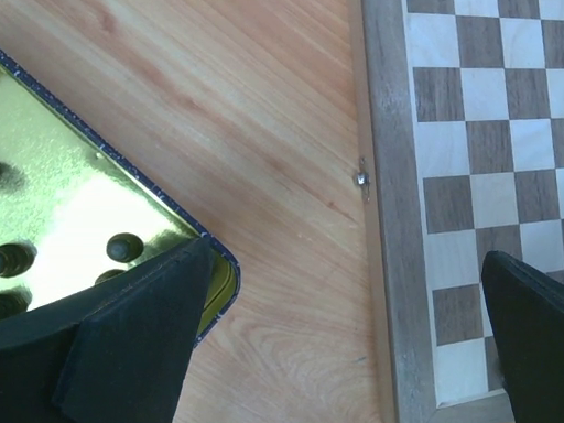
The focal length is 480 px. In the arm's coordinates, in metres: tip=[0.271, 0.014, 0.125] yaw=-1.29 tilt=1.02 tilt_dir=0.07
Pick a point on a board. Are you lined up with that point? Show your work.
Board: at (379, 205)
Where the gripper would land if lowered straight down: (277, 252)
Offset right in the picture ≈ 0.049 m
Offset up in the picture ≈ 0.026 m
Picture right, in the arm's axes = (cos(yaw), sin(yaw)) = (cos(-1.29), sin(-1.29)) = (0.277, -0.961)
Picture up, in the arm's axes = (-sin(yaw), cos(yaw)) = (0.961, 0.277)
Move = offset right × picture right + offset up × picture up = 0.049 × (0.277, -0.961) + 0.026 × (0.961, 0.277) = (0.039, -0.040) m
Target = tip + move = (0.271, 0.014) + (0.039, -0.040) = (0.310, -0.026) m
Length of the move = √(0.039² + (-0.040)²) = 0.056 m
Lined up (within 0.02 m)? 0.056 ≥ 0.02, so no
